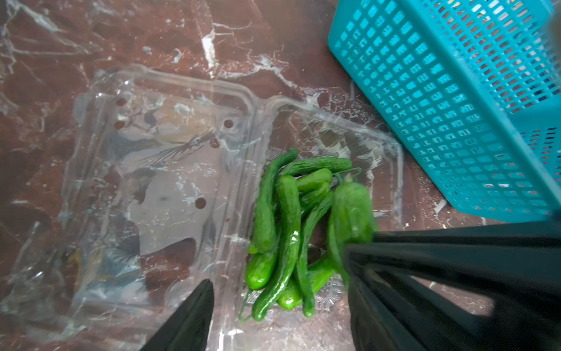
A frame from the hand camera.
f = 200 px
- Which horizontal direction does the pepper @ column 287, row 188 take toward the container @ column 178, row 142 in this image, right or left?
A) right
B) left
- B)
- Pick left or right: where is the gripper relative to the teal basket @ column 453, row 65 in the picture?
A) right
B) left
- B)
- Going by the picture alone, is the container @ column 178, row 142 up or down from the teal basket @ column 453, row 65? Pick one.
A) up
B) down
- B)
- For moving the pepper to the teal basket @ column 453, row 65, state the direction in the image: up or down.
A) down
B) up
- B)
